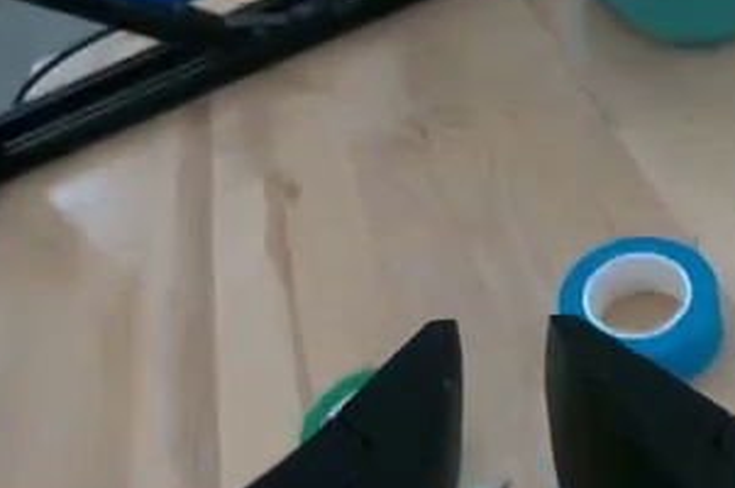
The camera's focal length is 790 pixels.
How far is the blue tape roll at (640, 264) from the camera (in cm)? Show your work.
Actual size ≈ 6.2 cm
Edge pixels: (585, 258), (722, 332)
Apparent size = √((722 - 585)² + (332 - 258)²) = 156 px
Distance = focal length · actual size / apparent size = 790 · 6.2 / 156 = 31.4 cm
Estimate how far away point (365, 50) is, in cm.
56.5
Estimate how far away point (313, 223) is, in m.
0.451
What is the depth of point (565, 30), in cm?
50.1
